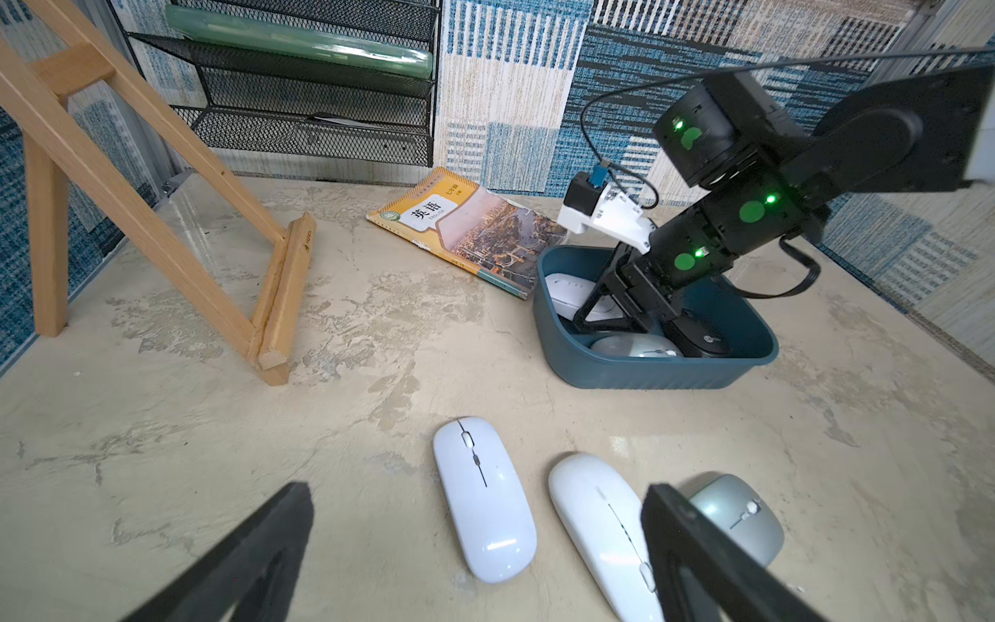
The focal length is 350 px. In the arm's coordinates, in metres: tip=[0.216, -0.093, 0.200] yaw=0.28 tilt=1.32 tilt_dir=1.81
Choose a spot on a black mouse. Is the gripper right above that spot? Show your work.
Black mouse: at (705, 342)
Going straight down, the gripper lands: below the image
Gap right in the image ≈ 0.272 m
Gap up in the image ≈ 0.222 m
Image right, in the arm's axes = (cos(yaw), sin(yaw)) = (cos(0.28), sin(0.28)) = (0.961, 0.276)
Image up, in the arm's axes = (-sin(yaw), cos(yaw)) = (-0.276, 0.961)
Move = gap right × image right + gap up × image up = 0.272 × (0.961, 0.276) + 0.222 × (-0.276, 0.961) = (0.200, 0.288) m
New position = tip + move = (0.216, -0.093) + (0.200, 0.288) = (0.416, 0.195) m
Distance to move = √(0.200² + 0.288²) = 0.351 m
Lined up (within 0.02 m)? 0.351 ≥ 0.02, so no
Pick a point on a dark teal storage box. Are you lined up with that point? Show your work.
Dark teal storage box: at (645, 372)
Going straight down, the gripper lands: below the image
Gap right in the image ≈ 0.182 m
Gap up in the image ≈ 0.171 m
Image right, in the arm's axes = (cos(yaw), sin(yaw)) = (cos(0.28), sin(0.28)) = (0.961, 0.276)
Image up, in the arm's axes = (-sin(yaw), cos(yaw)) = (-0.276, 0.961)
Move = gap right × image right + gap up × image up = 0.182 × (0.961, 0.276) + 0.171 × (-0.276, 0.961) = (0.128, 0.215) m
New position = tip + move = (0.216, -0.093) + (0.128, 0.215) = (0.344, 0.122) m
Distance to move = √(0.128² + 0.215²) = 0.250 m
Lined up (within 0.02 m)? 0.250 ≥ 0.02, so no
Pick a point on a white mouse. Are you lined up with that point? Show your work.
White mouse: at (565, 291)
Going straight down, the gripper lands: below the image
Gap right in the image ≈ 0.123 m
Gap up in the image ≈ 0.279 m
Image right, in the arm's axes = (cos(yaw), sin(yaw)) = (cos(0.28), sin(0.28)) = (0.961, 0.276)
Image up, in the arm's axes = (-sin(yaw), cos(yaw)) = (-0.276, 0.961)
Move = gap right × image right + gap up × image up = 0.123 × (0.961, 0.276) + 0.279 × (-0.276, 0.961) = (0.041, 0.302) m
New position = tip + move = (0.216, -0.093) + (0.041, 0.302) = (0.257, 0.209) m
Distance to move = √(0.041² + 0.302²) = 0.305 m
Lined up (within 0.02 m)? 0.305 ≥ 0.02, so no
